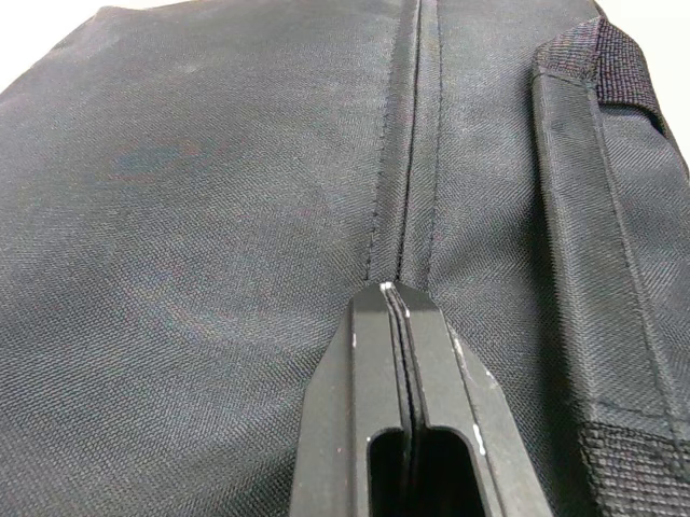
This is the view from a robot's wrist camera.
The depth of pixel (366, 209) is 0.115m.
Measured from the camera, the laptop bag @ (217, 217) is 0.119m away.
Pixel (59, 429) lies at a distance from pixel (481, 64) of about 0.165m.
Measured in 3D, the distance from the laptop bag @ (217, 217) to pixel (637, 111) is 0.134m.
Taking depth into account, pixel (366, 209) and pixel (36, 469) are 0.092m apart.
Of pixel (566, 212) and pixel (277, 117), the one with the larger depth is pixel (277, 117).
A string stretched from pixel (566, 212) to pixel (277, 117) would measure 0.093m.
